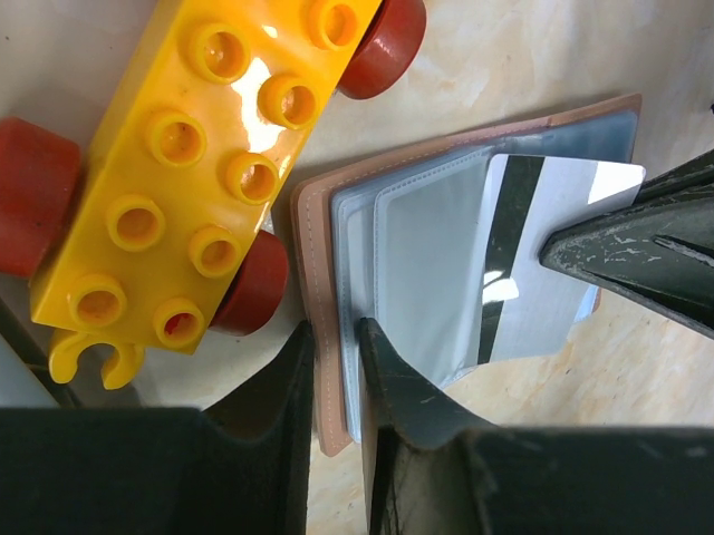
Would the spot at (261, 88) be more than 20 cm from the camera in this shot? no
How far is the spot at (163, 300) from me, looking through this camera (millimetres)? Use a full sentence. The estimated depth of the spot at (163, 300) from the camera is 92 mm.
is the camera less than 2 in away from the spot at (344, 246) no
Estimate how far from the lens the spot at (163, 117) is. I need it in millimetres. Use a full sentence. In camera coordinates, the spot at (163, 117) has a depth of 77 mm.
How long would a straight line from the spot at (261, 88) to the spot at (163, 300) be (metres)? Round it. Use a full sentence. From the spot at (261, 88) to the spot at (163, 300) it is 0.04 m.
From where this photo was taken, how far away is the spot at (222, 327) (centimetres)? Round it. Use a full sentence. The spot at (222, 327) has a depth from the camera of 11 cm.
